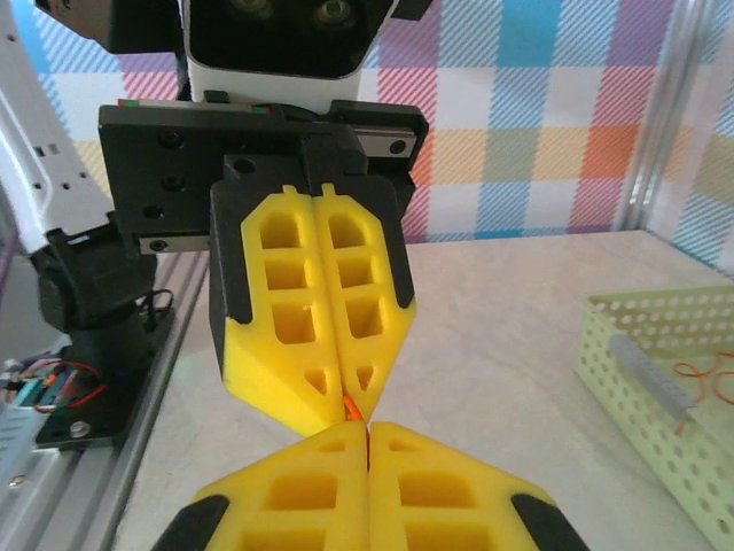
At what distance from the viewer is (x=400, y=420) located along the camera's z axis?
383mm

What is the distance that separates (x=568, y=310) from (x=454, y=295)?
0.134m

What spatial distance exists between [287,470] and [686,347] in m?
0.499

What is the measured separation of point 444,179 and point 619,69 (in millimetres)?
309

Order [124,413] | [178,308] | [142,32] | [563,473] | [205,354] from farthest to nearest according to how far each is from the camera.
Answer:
[178,308]
[205,354]
[124,413]
[563,473]
[142,32]

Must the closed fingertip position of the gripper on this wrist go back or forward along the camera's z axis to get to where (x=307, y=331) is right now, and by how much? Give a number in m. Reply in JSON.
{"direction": "forward", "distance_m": 0.020}

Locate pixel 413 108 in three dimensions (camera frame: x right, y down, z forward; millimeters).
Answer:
(18, -59, 158)

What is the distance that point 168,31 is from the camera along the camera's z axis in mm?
204

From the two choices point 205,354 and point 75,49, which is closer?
point 205,354

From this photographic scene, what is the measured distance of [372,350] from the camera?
4.45 inches

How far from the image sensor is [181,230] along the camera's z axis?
0.484 ft

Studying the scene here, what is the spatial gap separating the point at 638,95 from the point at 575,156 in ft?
0.415

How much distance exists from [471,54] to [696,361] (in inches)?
18.95

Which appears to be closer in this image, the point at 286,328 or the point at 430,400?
the point at 286,328

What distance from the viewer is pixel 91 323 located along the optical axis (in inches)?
14.80

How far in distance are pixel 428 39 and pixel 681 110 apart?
418 millimetres

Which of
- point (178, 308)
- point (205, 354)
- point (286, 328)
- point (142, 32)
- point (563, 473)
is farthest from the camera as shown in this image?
point (178, 308)

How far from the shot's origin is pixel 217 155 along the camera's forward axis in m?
0.128

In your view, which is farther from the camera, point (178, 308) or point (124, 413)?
point (178, 308)

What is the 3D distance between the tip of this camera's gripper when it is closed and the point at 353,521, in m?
0.035

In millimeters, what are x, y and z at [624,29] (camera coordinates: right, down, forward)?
(385, -363, 654)

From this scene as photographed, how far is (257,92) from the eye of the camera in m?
0.140

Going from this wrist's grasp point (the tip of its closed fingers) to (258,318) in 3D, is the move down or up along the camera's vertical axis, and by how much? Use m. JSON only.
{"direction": "up", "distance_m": 0.025}

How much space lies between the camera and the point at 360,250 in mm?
120

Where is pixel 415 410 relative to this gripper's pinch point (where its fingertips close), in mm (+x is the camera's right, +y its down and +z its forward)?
(46, 81, 301)

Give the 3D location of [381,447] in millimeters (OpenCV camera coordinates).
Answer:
(3, 30, 78)

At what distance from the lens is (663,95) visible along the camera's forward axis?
697mm
